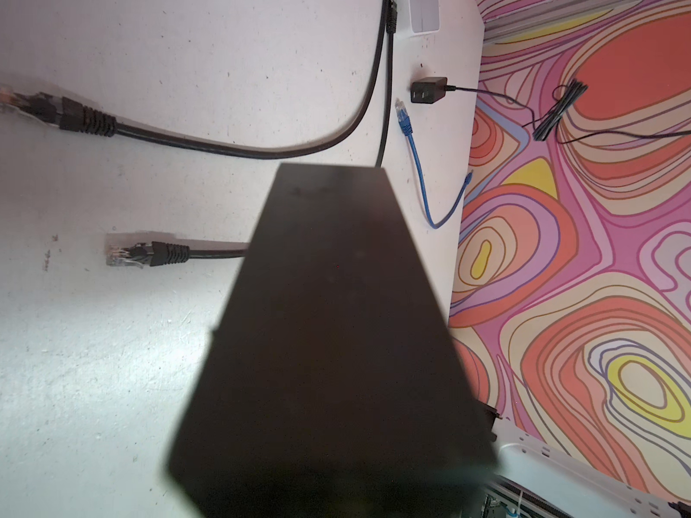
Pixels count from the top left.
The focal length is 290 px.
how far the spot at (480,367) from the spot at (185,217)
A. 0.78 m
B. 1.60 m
A
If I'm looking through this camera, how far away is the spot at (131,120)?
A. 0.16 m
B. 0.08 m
A
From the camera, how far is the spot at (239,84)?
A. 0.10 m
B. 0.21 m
B
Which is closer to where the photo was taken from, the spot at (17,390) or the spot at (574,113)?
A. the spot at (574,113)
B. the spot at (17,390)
B
